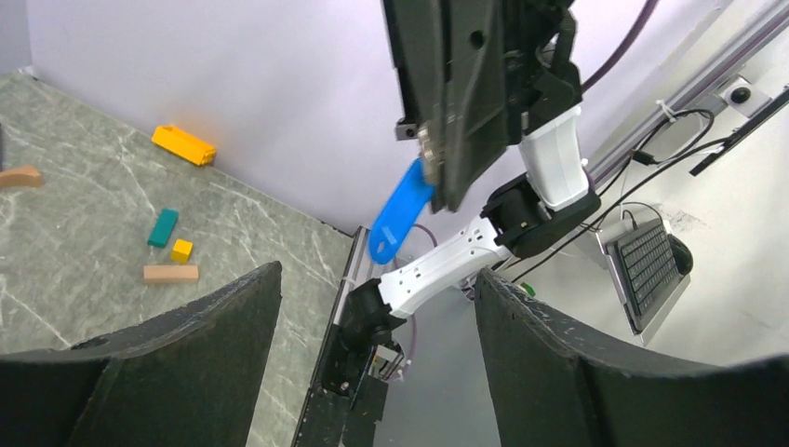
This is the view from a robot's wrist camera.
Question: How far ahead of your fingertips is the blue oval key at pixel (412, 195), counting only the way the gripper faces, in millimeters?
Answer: 27 mm

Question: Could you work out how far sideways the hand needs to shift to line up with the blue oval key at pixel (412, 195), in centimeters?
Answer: 1.3 cm to the right

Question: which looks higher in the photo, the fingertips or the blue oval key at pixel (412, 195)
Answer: the blue oval key at pixel (412, 195)

